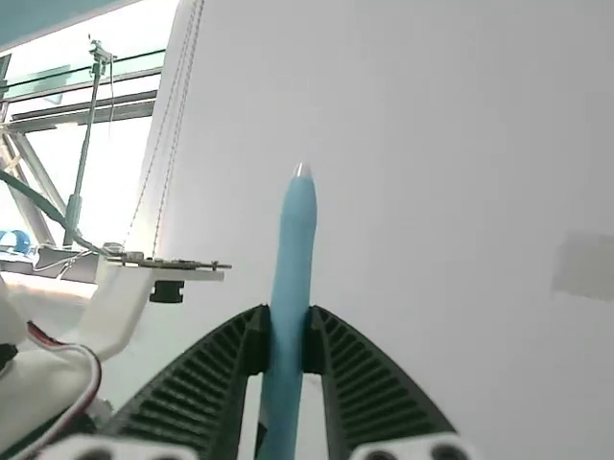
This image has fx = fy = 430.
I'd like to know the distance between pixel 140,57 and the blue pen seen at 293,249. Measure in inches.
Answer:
Looks like 47.5 inches.
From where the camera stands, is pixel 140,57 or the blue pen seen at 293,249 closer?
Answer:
I'd say the blue pen seen at 293,249.
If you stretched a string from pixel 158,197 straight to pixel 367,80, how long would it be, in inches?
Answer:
~13.7 inches
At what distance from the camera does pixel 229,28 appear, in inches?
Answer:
The depth is 25.4 inches.
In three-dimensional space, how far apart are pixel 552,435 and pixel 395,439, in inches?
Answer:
It comes to 15.1 inches.
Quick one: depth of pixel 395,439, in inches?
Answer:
3.1 inches.
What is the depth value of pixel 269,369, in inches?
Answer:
Somewhere near 4.9 inches.
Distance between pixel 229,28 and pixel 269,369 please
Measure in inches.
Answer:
roughly 24.9 inches
